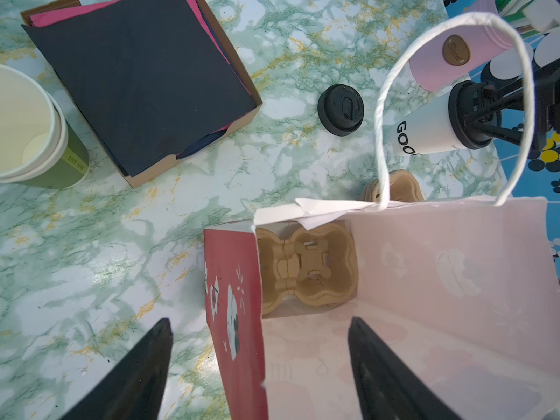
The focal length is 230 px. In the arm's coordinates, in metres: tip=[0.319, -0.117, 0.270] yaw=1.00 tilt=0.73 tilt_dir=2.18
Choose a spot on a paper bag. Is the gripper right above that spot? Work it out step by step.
Paper bag: pixel (436, 291)
Where the gripper would land: (253, 327)
Gap right in the picture ≈ 0.216 m
Gap up in the picture ≈ -0.010 m, after correcting for the viewing angle (in raw pixels, the point is above the landing spot)
Picture right, in the arm's axes = (cos(yaw), sin(yaw)) = (cos(1.00), sin(1.00)) = (0.540, 0.841)
Picture up, in the arm's axes = (-sin(yaw), cos(yaw)) = (-0.841, 0.540)
Move = gap right * picture right + gap up * picture up = 0.216 * (0.540, 0.841) + (-0.010) * (-0.841, 0.540) = (0.125, 0.176) m
New position = tip + move = (0.319, -0.117) + (0.125, 0.176) = (0.444, 0.059) m
Length of the move = sqrt(0.125^2 + 0.176^2) = 0.216 m
Lined up (within 0.02 m)? 0.216 >= 0.02, so no
